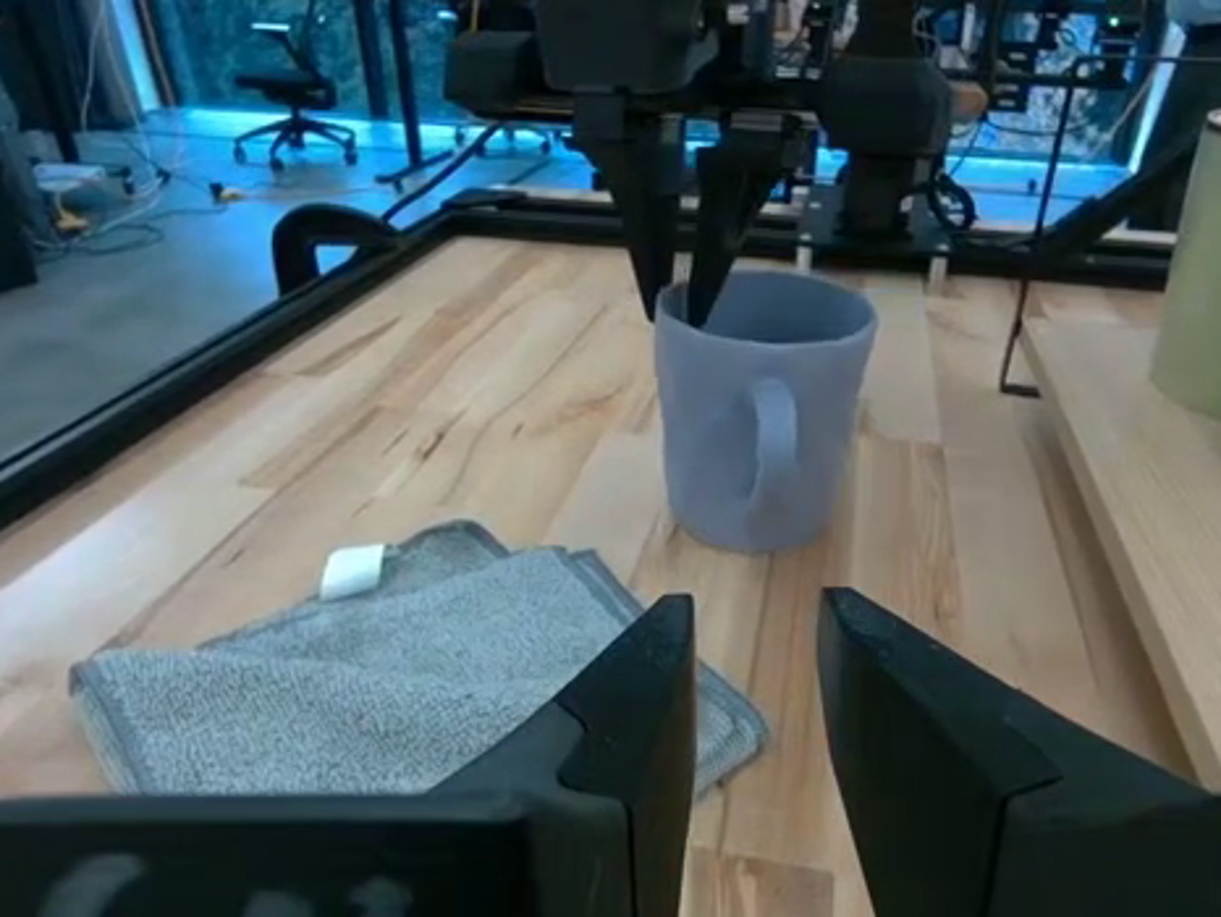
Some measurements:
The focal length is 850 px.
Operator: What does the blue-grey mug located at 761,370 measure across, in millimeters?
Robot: approx. 75 millimeters
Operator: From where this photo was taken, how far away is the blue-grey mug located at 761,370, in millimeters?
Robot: approx. 302 millimeters
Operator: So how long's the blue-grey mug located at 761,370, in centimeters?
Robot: approx. 11.7 centimeters
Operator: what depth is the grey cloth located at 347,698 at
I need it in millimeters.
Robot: approx. 254 millimeters
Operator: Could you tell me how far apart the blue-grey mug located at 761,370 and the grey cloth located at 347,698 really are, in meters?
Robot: approx. 0.173 meters
